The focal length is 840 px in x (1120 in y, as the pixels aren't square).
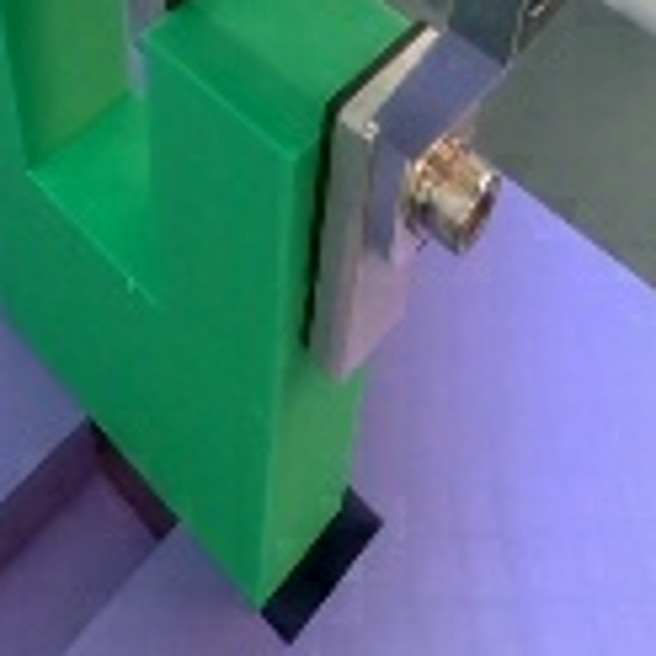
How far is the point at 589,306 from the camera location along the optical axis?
0.24 meters

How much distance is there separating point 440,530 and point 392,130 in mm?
105

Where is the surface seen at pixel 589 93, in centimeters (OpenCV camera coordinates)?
(11.0, -7.4, 37.9)

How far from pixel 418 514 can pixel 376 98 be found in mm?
103

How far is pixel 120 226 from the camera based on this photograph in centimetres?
17.1

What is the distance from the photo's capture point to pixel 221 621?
0.605ft

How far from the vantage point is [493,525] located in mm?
204

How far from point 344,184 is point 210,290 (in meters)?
0.03

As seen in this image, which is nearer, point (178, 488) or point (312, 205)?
point (312, 205)

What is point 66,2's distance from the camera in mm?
167

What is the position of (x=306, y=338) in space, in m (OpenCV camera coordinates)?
(-0.004, 0.001, 0.144)

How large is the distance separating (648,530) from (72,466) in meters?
0.14

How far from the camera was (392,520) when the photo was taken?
20.2 cm

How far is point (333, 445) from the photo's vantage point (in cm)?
17.6

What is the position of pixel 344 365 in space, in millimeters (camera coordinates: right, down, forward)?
(2, 5, 140)

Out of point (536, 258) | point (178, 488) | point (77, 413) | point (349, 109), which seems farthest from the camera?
point (536, 258)

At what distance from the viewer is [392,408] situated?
21.8 cm

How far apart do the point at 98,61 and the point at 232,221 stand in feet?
0.22

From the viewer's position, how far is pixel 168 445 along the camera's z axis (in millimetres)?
183

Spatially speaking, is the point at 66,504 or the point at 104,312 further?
the point at 66,504

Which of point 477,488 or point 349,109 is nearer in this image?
point 349,109

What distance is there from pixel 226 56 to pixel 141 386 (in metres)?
0.07

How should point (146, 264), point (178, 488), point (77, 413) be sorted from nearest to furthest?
point (146, 264) < point (178, 488) < point (77, 413)
